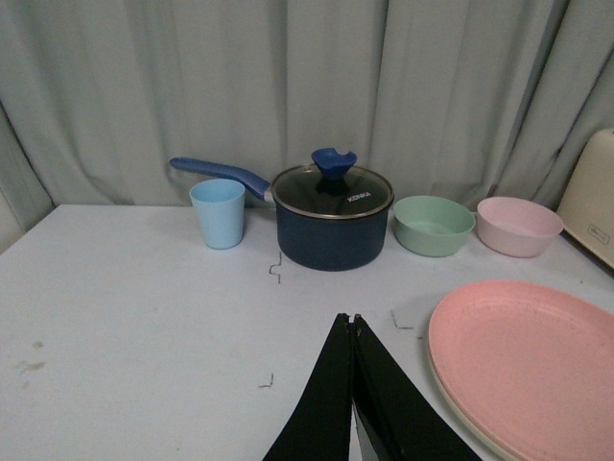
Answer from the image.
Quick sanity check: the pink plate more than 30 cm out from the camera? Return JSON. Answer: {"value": true}
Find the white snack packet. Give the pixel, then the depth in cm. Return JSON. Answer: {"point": null, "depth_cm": null}
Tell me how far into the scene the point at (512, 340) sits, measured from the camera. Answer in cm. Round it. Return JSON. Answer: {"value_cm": 41}
